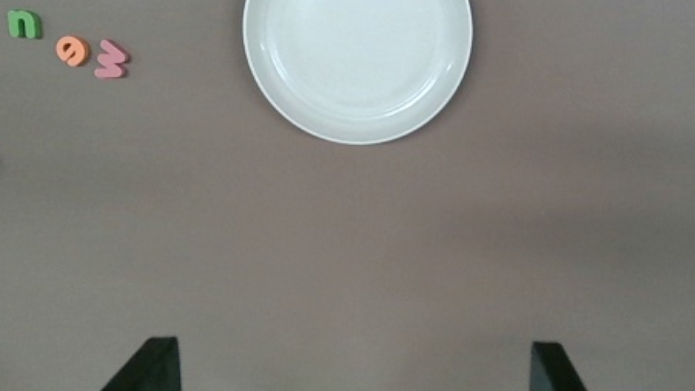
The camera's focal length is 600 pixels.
Operator: Looking at the image, is the beige plate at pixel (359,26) situated on the gripper's left or right?
Robot: left
Operator: Figure out if the end effector must move up or down in its own image frame to point at the beige plate.
Robot: up
